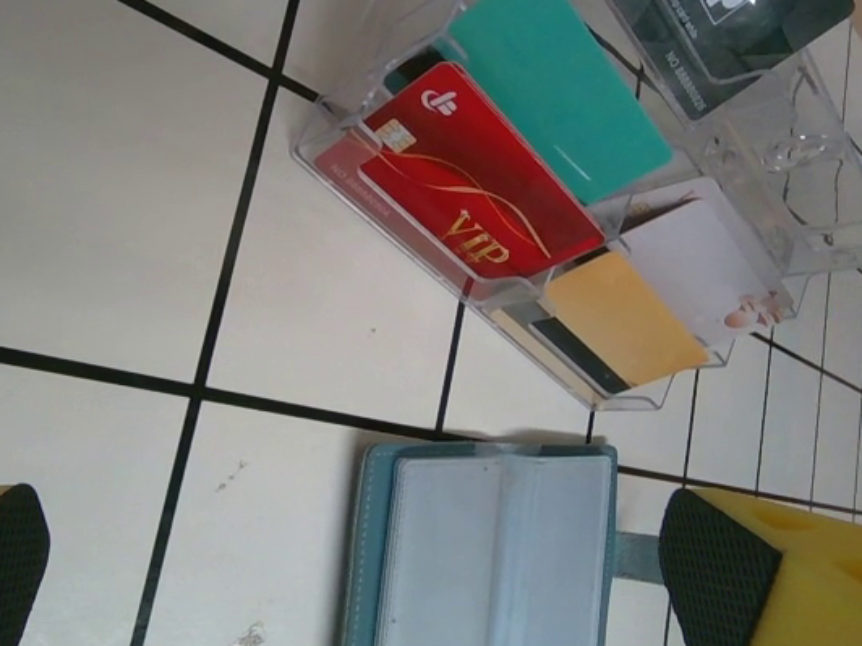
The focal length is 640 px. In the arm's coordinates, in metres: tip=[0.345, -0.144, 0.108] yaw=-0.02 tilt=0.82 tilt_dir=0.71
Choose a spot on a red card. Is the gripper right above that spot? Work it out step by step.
Red card: at (485, 193)
Spot straight below the gripper: (122, 426)
Error right in the picture ≈ 0.104 m
Error up in the picture ≈ 0.069 m
Picture right, in the arm's axes = (cos(yaw), sin(yaw)) = (cos(-0.02), sin(-0.02)) = (1.000, -0.020)
Picture up, in the arm's axes = (-sin(yaw), cos(yaw)) = (0.020, 1.000)
Move = error right × picture right + error up × picture up = 0.104 × (1.000, -0.020) + 0.069 × (0.020, 1.000) = (0.105, 0.067) m
Goal = tip + move = (0.345, -0.144) + (0.105, 0.067) = (0.450, -0.077) m
Length of the move = √(0.105² + 0.067²) = 0.125 m
Lined up (within 0.02 m)? 0.125 ≥ 0.02, so no
